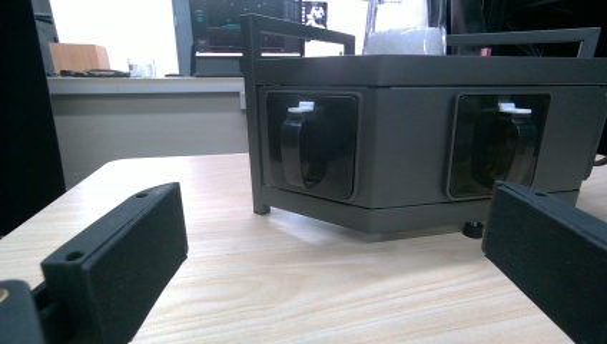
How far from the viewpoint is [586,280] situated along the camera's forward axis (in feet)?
0.210

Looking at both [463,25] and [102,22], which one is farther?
[102,22]

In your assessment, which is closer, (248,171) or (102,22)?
(248,171)

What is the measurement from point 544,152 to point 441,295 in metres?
0.149

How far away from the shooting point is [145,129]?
154.7cm

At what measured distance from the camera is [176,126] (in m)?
1.573

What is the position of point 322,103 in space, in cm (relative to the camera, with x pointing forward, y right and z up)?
(21.1, 1.3, 4.7)

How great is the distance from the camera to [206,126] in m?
1.601

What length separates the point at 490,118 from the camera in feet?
0.684

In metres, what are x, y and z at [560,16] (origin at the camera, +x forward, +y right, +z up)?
(1.294, 1.073, 0.654)

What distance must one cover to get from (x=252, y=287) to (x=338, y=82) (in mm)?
139

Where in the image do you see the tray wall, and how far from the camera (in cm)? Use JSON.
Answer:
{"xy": [421, 70], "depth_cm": 19.6}

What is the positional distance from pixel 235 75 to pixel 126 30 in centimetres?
236.5

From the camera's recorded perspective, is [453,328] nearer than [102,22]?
Yes

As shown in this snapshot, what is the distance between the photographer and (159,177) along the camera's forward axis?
1.268ft

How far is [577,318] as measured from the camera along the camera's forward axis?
0.066m

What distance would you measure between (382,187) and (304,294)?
8.7 cm

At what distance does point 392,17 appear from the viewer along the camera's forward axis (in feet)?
0.827
